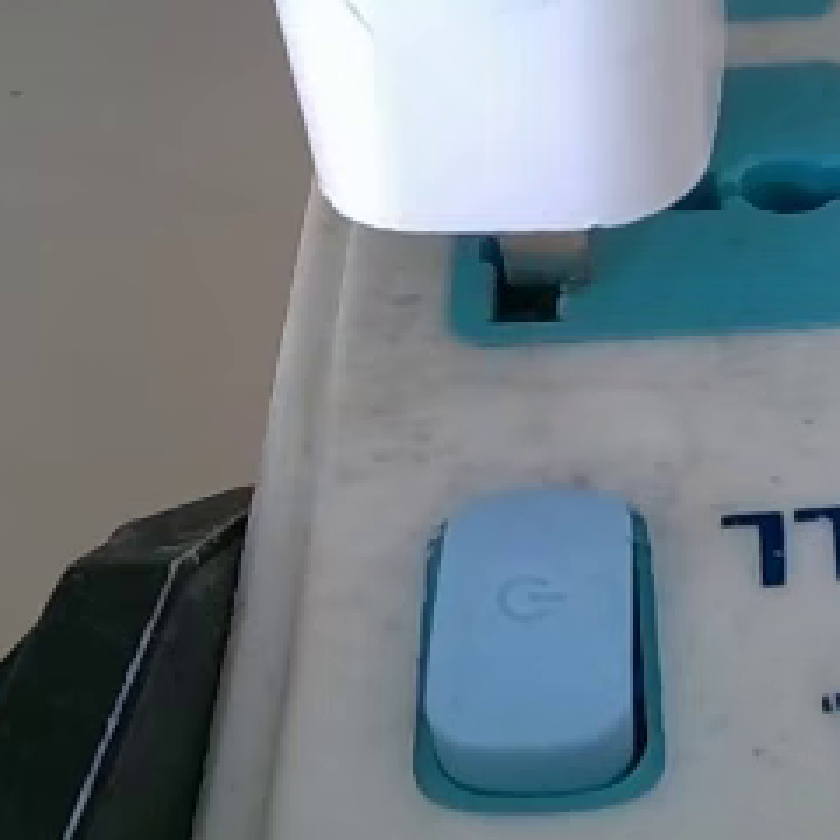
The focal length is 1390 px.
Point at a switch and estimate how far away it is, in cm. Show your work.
Position in the image: (533, 624)
Endpoints: (428, 644), (635, 644)
Apparent size = 635 - 428 = 207 px
Physical size ~ 1.1 cm
Depth = focal length * physical size / apparent size = 1390 * 1.1 / 207 = 7.4 cm
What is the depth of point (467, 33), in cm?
7.7
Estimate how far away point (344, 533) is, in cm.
8.3
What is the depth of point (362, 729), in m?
0.074
